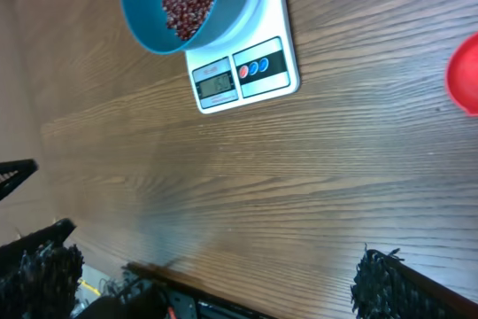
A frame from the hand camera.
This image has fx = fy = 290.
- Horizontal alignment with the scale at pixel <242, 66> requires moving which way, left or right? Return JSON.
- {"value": "right"}
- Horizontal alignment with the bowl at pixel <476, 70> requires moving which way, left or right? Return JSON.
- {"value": "right"}
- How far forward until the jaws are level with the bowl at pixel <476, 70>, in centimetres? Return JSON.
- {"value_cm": 15.7}
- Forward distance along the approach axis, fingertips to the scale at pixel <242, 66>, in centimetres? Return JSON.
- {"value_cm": 29.2}
